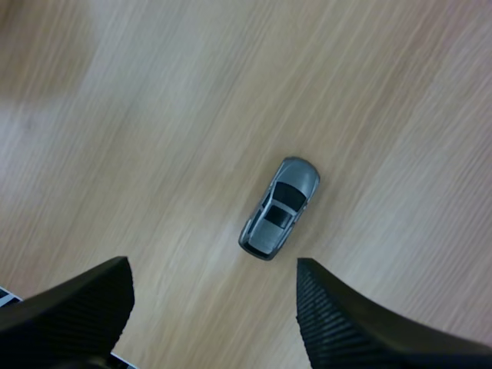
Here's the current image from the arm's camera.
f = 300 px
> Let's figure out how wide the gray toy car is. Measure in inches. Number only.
1.0
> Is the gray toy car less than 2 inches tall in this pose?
yep
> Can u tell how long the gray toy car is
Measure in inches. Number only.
2.6
